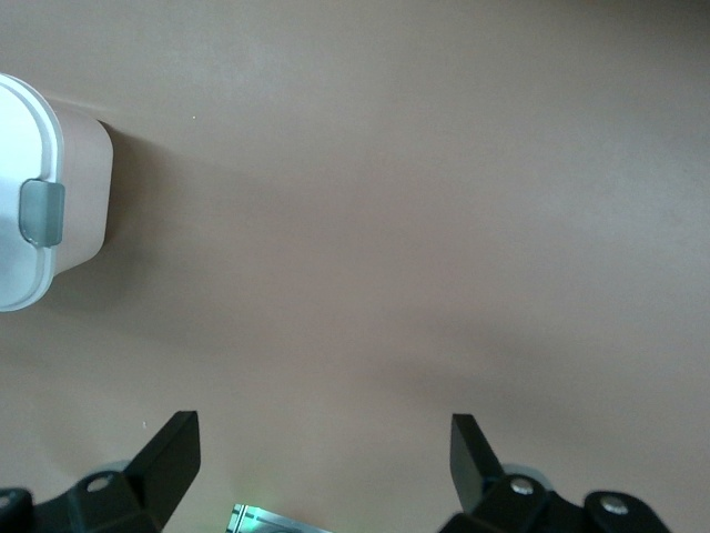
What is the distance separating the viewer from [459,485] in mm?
138

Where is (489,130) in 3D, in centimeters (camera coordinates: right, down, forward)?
(16.5, -17.2, 53.4)

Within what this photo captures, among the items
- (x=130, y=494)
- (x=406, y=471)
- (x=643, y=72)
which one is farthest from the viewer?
(x=406, y=471)

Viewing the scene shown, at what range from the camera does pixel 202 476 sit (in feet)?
2.16

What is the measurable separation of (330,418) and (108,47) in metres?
0.57

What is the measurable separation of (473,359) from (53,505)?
1.808 ft

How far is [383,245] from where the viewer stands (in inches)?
22.42

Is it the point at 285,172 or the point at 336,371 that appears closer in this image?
the point at 285,172

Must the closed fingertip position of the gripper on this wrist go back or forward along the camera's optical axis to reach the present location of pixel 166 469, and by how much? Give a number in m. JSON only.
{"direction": "back", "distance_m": 0.039}

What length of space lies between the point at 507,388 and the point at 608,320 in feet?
0.54

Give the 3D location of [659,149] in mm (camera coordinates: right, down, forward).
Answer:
(376, -148, 529)

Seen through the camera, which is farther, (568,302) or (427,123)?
(568,302)

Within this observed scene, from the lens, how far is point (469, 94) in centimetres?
52.6

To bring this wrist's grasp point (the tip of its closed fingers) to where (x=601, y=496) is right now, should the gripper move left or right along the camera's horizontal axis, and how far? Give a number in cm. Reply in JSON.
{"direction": "right", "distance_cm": 6.8}

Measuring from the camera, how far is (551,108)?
20.66 inches

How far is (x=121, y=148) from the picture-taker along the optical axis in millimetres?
557

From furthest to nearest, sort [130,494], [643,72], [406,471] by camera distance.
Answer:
[406,471] → [643,72] → [130,494]

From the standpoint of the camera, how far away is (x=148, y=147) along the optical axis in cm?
55.5

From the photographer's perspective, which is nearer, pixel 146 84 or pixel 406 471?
pixel 146 84

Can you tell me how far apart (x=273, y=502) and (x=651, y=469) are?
1.855 ft

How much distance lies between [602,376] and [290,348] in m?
0.44

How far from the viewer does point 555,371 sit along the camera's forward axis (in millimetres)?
596

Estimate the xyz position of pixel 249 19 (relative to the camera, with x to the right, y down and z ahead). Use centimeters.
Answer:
(-13.3, -30.3, 51.9)

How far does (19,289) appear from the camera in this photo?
44.0cm

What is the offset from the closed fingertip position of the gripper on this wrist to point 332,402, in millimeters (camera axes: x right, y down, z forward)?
(-26, 134, 457)

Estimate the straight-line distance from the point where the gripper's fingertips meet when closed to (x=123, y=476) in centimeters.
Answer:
7.3

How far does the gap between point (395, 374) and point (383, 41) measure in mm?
435
